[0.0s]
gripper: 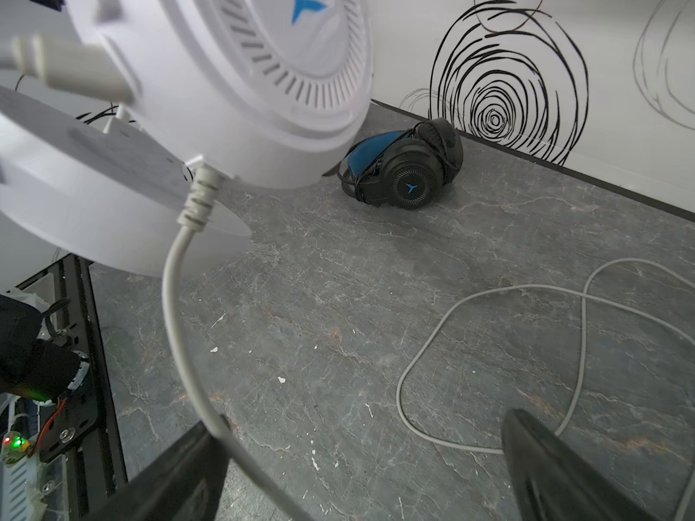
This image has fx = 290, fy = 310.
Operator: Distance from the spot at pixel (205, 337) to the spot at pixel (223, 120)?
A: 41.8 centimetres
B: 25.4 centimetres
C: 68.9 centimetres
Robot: A
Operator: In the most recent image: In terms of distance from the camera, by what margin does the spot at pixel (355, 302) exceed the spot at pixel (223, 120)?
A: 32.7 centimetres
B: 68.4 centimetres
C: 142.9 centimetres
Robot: A
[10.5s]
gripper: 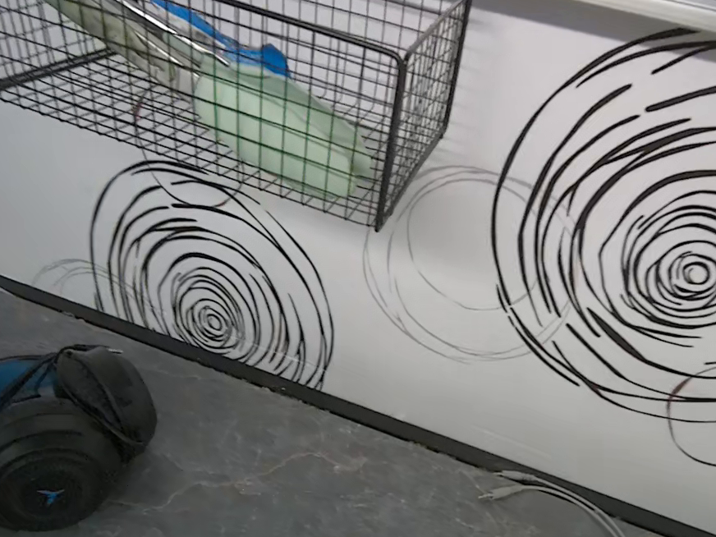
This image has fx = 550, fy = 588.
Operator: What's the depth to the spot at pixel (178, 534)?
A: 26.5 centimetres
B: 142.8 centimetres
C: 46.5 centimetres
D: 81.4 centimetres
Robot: C
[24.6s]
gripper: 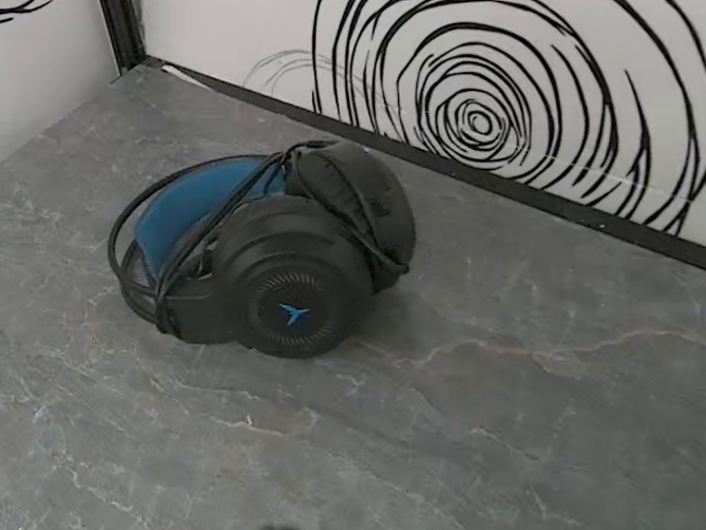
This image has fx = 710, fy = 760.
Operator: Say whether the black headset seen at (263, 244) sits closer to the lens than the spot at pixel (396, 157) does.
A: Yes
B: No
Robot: A
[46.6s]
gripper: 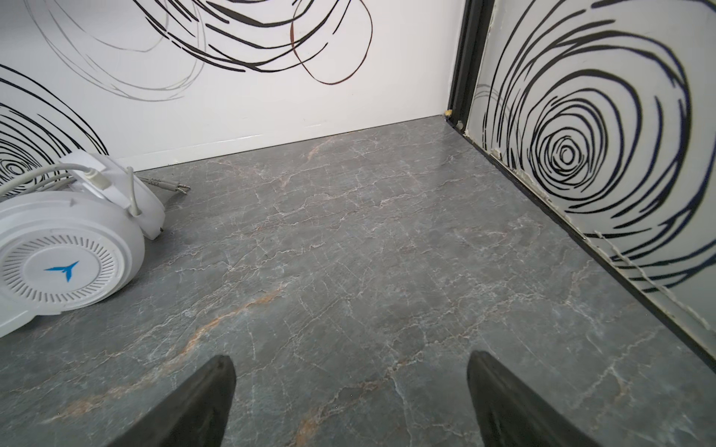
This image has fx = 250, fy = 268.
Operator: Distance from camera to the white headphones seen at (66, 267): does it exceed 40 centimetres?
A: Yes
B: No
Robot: B
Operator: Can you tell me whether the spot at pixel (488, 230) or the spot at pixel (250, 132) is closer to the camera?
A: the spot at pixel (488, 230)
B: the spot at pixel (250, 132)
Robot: A
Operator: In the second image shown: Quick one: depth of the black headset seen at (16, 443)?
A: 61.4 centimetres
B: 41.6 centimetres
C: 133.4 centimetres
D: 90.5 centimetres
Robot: B
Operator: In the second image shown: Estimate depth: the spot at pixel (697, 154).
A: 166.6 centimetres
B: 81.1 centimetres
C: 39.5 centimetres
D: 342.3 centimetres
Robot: C
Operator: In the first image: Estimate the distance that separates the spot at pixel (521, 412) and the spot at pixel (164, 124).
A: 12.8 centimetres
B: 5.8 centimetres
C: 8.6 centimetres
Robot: A
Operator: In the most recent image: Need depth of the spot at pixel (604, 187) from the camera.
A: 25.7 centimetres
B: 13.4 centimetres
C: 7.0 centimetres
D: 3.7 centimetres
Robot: A
